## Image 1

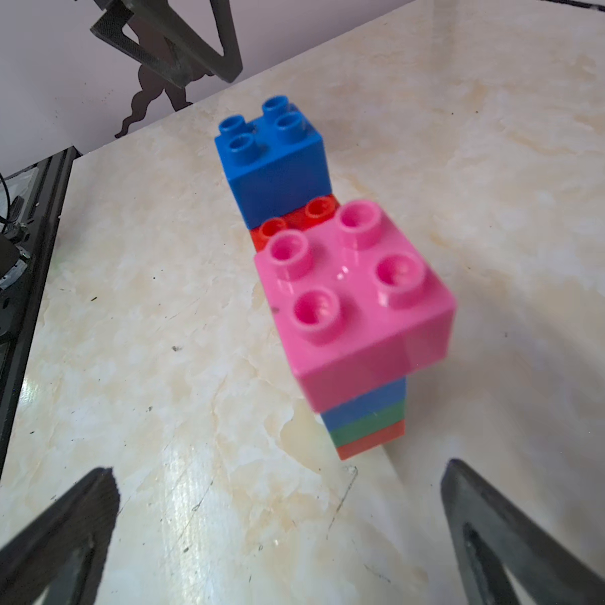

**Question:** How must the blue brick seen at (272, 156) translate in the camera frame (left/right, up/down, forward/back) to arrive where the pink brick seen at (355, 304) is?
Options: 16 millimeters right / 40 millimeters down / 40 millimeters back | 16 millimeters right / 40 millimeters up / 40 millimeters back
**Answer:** 16 millimeters right / 40 millimeters down / 40 millimeters back

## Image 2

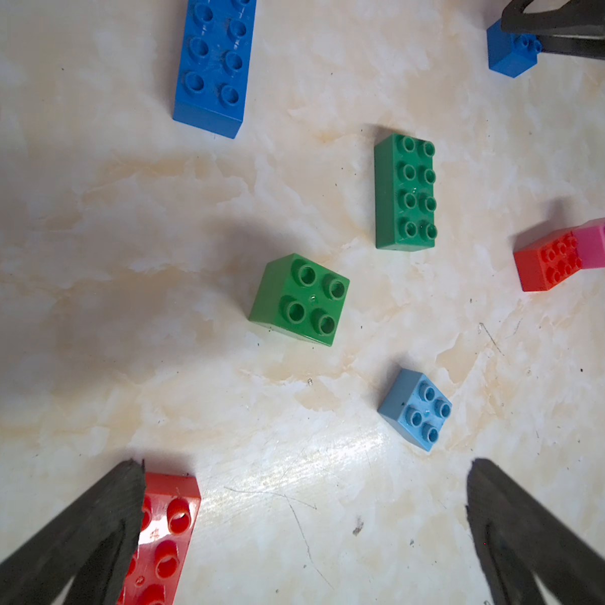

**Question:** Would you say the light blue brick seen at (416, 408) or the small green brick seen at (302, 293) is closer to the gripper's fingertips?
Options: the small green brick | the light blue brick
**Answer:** the small green brick

